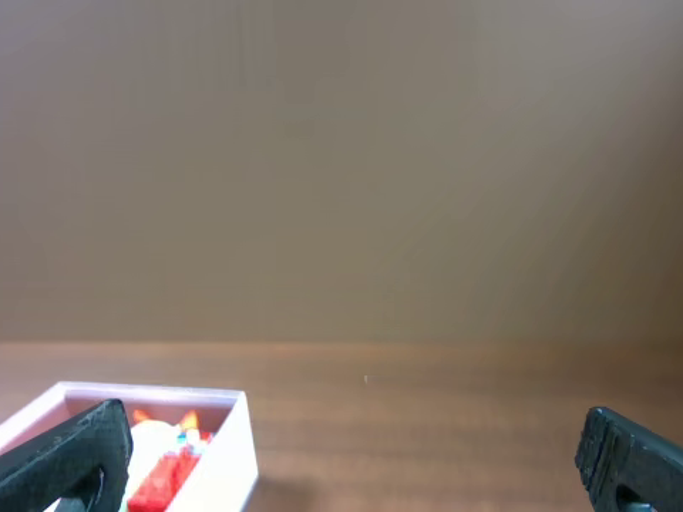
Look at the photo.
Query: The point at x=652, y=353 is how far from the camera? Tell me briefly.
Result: Approximately 0.588 meters.
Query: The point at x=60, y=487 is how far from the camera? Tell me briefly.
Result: Approximately 0.075 meters.
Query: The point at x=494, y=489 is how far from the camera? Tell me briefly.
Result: Approximately 0.397 meters.
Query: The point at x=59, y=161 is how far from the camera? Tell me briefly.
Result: Approximately 0.653 meters.
